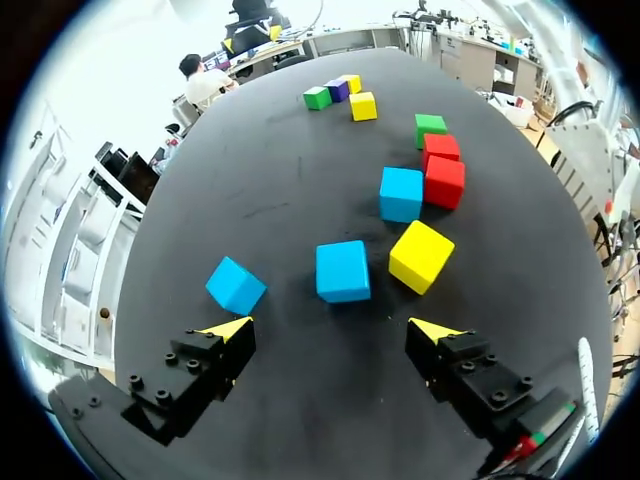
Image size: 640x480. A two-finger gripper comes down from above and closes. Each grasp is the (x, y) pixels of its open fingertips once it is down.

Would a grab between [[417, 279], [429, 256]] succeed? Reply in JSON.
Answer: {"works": false, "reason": "too_narrow"}

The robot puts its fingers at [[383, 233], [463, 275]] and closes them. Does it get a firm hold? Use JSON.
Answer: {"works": true}

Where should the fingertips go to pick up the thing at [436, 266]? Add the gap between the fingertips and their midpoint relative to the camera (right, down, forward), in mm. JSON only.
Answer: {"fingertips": [[386, 243], [448, 285]], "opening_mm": 54, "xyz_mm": [61, 13, 136]}

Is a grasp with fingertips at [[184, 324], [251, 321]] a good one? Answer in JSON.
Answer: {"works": false, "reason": "slips"}

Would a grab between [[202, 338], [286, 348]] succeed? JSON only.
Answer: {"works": false, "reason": "misses"}

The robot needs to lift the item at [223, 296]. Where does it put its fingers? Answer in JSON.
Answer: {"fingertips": [[207, 292], [287, 287]]}

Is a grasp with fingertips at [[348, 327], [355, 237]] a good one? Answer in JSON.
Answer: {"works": true}

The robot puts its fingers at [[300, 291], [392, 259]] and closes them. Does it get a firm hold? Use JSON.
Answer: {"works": false, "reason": "blocked"}

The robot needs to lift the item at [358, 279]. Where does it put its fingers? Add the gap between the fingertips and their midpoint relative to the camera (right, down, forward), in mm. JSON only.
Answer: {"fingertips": [[336, 241], [357, 321]], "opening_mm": 61, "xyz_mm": [11, 24, 143]}

